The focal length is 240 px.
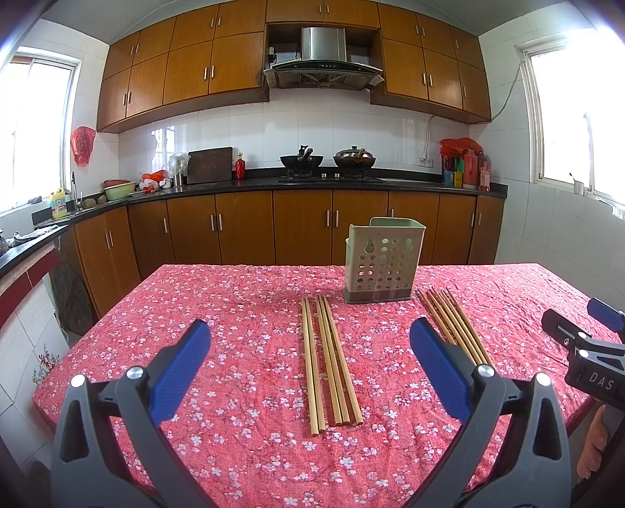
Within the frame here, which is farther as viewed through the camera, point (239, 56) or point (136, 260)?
point (136, 260)

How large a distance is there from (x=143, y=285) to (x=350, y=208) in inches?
50.79

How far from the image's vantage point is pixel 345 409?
8.25 inches

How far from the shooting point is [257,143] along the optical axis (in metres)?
1.835

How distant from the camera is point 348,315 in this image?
38.5cm

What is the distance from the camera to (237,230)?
1507 mm

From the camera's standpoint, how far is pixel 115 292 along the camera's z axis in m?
1.226

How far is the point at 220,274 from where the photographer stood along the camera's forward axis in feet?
1.715

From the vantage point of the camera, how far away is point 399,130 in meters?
1.856

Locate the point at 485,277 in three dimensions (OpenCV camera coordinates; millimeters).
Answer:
(452, 57, 504)

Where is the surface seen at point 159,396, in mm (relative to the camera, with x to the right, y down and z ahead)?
(-51, 48, 58)

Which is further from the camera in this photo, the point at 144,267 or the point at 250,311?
the point at 144,267

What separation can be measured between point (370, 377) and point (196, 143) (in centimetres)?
219.2

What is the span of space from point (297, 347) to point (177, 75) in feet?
6.714

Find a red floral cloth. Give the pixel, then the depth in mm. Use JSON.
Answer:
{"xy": [234, 313], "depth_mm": 386}

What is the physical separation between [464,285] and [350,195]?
111.8 cm

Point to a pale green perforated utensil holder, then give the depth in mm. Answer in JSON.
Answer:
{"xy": [381, 261], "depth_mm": 391}

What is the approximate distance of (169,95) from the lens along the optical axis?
1.295 meters

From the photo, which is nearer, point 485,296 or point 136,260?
point 485,296
